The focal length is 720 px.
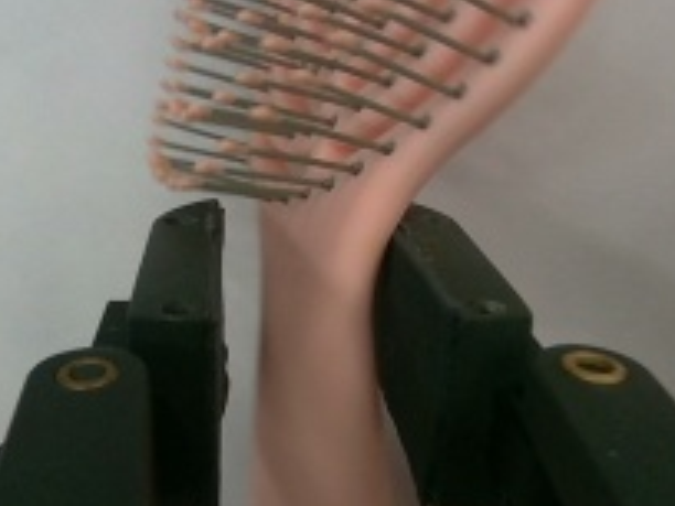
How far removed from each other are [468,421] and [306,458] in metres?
0.020

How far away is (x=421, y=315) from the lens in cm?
8.5

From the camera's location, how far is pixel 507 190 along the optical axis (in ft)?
0.431

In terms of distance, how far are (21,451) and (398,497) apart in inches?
2.63

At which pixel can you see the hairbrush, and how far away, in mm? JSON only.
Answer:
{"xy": [342, 81], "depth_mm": 98}

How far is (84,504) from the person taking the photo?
5.3cm

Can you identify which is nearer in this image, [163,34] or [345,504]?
[345,504]

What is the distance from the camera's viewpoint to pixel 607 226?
0.128m

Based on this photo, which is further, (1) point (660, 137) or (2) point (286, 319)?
(1) point (660, 137)

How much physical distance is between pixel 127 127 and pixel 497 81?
77 mm

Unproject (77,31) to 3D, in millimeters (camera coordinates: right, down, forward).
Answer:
(-56, -48, 150)

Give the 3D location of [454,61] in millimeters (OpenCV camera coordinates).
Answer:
(15, -25, 99)

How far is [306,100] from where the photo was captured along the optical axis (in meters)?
0.097

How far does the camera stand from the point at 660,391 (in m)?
0.073

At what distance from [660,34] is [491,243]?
4.9 cm

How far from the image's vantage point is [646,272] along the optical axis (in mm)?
125

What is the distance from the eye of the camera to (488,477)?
82 mm

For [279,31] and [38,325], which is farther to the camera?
[38,325]
